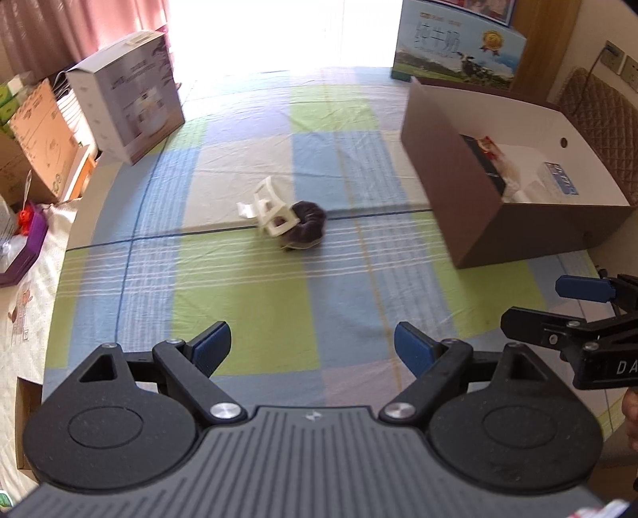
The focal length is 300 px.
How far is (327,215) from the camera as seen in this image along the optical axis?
36.2 centimetres

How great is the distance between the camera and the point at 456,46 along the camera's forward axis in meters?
0.45

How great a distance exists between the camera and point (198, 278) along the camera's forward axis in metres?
0.31

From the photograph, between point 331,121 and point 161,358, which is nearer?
point 161,358

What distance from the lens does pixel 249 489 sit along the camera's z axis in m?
0.04

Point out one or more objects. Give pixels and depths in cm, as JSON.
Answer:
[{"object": "checked tablecloth", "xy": [247, 303], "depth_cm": 29.9}, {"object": "dark scrunchie", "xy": [305, 229], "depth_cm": 31.2}, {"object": "white carton", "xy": [128, 96], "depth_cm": 33.0}, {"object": "brown box", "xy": [459, 199], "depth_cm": 29.6}, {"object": "cream hair clip", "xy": [269, 211], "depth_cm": 31.5}]

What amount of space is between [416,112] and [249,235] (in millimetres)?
281

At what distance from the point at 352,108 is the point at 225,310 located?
415 millimetres

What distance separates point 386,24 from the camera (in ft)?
4.28

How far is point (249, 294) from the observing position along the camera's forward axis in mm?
305

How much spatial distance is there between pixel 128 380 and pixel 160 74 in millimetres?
473

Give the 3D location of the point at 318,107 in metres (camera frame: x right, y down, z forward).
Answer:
(0.008, -0.264, 0.492)

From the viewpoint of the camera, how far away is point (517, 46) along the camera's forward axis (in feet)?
1.27

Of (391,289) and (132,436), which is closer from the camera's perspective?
(132,436)

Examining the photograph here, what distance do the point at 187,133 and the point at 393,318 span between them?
0.44 m

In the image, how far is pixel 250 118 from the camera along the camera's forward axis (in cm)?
47.2

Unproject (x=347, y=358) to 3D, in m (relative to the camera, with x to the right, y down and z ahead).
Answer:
(0.033, 0.099, 0.269)

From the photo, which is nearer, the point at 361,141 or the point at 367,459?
the point at 367,459
